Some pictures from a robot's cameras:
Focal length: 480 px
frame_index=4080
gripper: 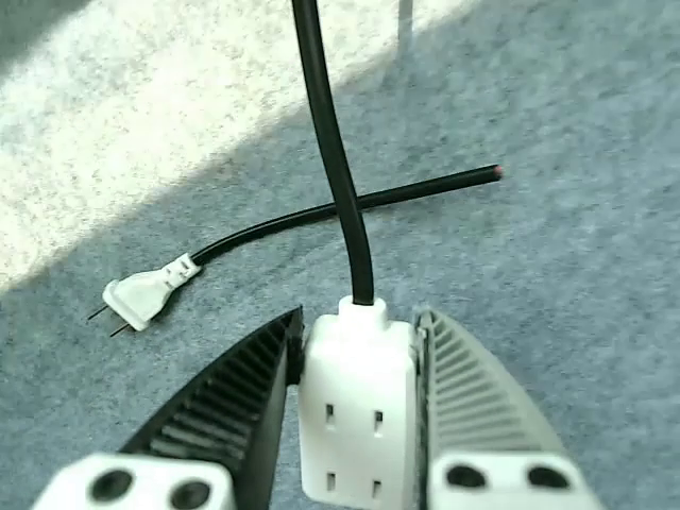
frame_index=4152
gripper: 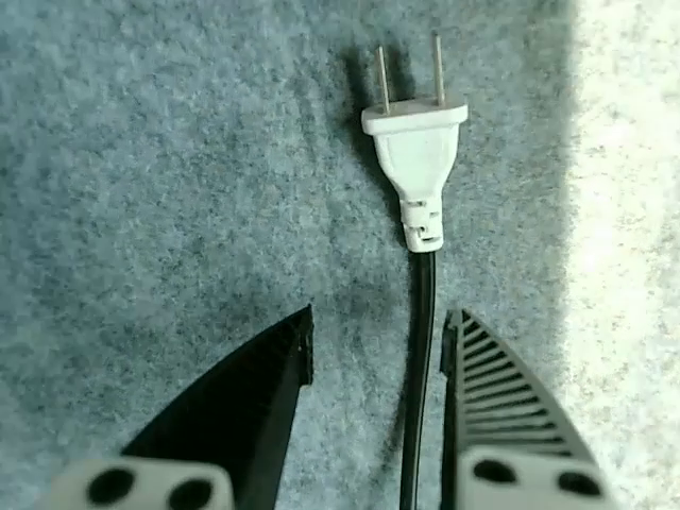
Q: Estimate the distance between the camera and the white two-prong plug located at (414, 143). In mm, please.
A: 111 mm
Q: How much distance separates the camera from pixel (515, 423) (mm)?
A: 86 mm
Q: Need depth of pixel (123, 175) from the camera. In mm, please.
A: 120 mm
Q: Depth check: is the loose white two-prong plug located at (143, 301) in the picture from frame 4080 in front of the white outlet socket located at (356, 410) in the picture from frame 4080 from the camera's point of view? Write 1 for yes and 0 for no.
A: 0
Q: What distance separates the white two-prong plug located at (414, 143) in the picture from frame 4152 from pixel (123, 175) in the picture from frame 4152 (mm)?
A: 72 mm
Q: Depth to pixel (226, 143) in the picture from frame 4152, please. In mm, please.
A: 120 mm
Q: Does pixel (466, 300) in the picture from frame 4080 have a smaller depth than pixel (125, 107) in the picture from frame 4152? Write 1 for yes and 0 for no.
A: 0
